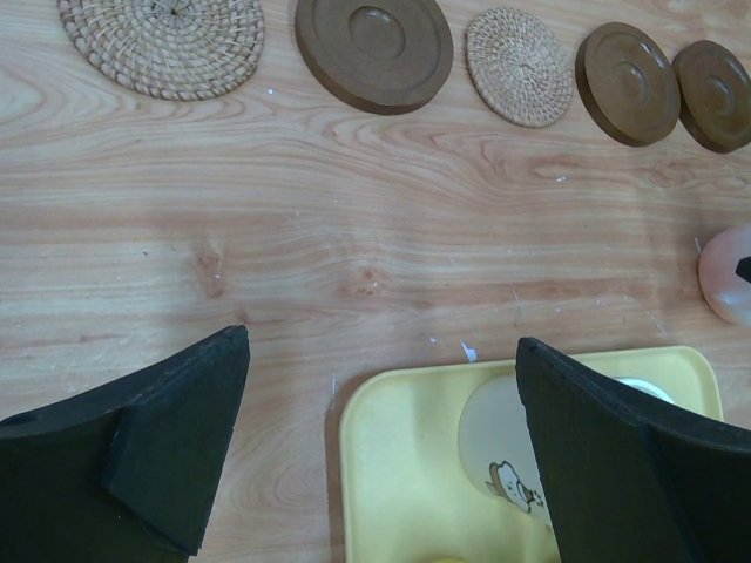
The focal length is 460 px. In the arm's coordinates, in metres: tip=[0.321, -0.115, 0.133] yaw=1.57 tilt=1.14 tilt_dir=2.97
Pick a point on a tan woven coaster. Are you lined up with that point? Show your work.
Tan woven coaster: at (170, 49)
Going straight down, the gripper lands at: (308, 364)
Offset right in the picture ~ -0.092 m
Offset up in the picture ~ 0.171 m
Picture right, in the arm's axes = (cos(yaw), sin(yaw)) = (cos(1.57), sin(1.57)) = (0.001, 1.000)
Picture up, in the arm's axes = (-sin(yaw), cos(yaw)) = (-1.000, 0.001)
Move = offset right * picture right + offset up * picture up = -0.092 * (0.001, 1.000) + 0.171 * (-1.000, 0.001) = (-0.171, -0.092) m
New position = tip + move = (0.321, -0.115) + (-0.171, -0.092) = (0.150, -0.207) m
Length of the move = sqrt((-0.171)**2 + (-0.092)**2) = 0.194 m
Lined up (within 0.02 m)? 0.194 >= 0.02, so no
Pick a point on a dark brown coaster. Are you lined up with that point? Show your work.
Dark brown coaster: at (384, 58)
Going straight down, the gripper lands at: (308, 364)
Offset right in the picture ~ 0.036 m
Offset up in the picture ~ 0.202 m
Picture right, in the arm's axes = (cos(yaw), sin(yaw)) = (cos(1.57), sin(1.57)) = (0.001, 1.000)
Picture up, in the arm's axes = (-sin(yaw), cos(yaw)) = (-1.000, 0.001)
Move = offset right * picture right + offset up * picture up = 0.036 * (0.001, 1.000) + 0.202 * (-1.000, 0.001) = (-0.202, 0.036) m
New position = tip + move = (0.321, -0.115) + (-0.202, 0.036) = (0.119, -0.079) m
Length of the move = sqrt((-0.202)**2 + 0.036**2) = 0.205 m
Lined up (within 0.02 m)? 0.205 >= 0.02, so no
